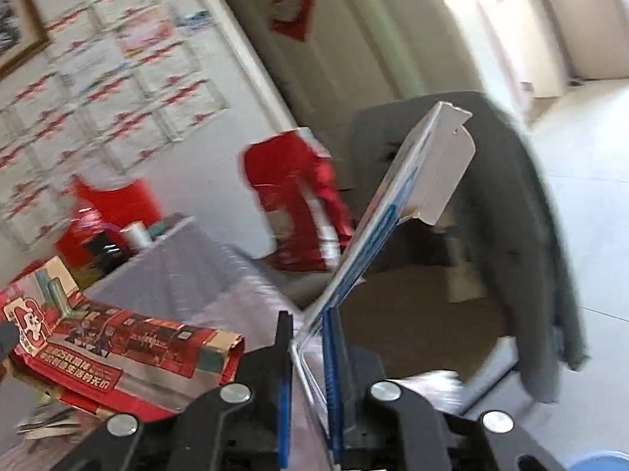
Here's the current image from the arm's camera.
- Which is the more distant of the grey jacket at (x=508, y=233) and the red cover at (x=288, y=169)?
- The red cover
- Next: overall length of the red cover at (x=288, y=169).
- Roughly 44.2 centimeters
